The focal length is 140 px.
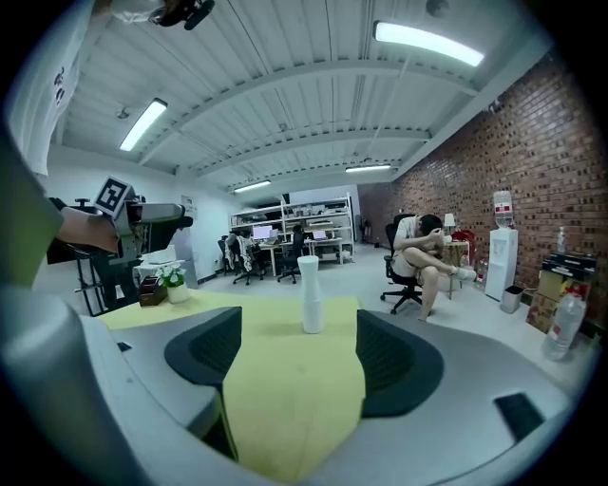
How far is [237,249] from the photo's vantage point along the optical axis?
278.2cm

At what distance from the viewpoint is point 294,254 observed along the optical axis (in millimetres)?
2697

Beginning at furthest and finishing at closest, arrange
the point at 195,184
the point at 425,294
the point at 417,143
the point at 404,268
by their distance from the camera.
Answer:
the point at 195,184, the point at 417,143, the point at 404,268, the point at 425,294

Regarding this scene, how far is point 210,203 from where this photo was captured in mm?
3435

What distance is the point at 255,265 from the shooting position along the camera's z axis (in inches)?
124.27

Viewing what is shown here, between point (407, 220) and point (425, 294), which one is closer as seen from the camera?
point (425, 294)

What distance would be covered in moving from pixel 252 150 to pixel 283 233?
2.206 meters

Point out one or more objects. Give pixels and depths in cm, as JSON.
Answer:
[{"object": "bottle", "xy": [311, 293], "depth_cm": 32.8}]

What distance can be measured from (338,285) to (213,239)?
3320 mm

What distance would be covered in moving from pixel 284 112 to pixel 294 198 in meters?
4.105

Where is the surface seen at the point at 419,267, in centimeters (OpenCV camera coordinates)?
(102.7, 22.6, 105.1)

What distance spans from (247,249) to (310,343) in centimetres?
271.5

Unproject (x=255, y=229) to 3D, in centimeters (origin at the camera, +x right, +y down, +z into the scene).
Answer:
(-128.1, -33.2, 374.5)

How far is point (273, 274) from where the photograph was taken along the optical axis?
3300 millimetres

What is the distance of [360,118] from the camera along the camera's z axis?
6.139 feet

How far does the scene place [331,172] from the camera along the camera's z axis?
3.732 metres

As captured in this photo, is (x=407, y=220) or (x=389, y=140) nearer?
(x=407, y=220)

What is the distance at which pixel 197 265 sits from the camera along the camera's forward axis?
9.508 ft
